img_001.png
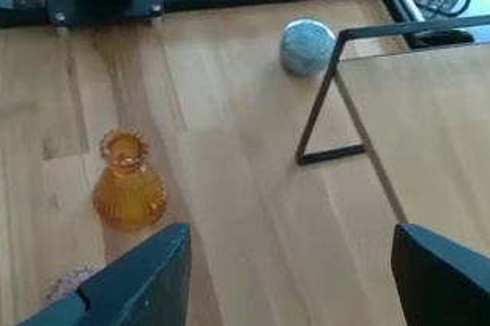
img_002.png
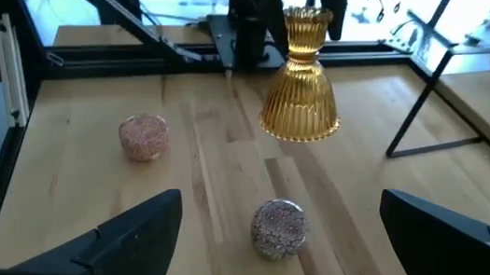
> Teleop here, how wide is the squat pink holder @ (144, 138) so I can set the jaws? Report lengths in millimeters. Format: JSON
{"estimate_mm": 59}
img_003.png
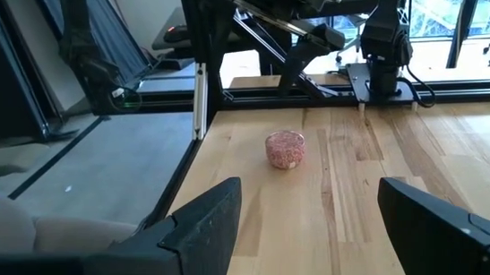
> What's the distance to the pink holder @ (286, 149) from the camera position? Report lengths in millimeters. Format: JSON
{"estimate_mm": 441}
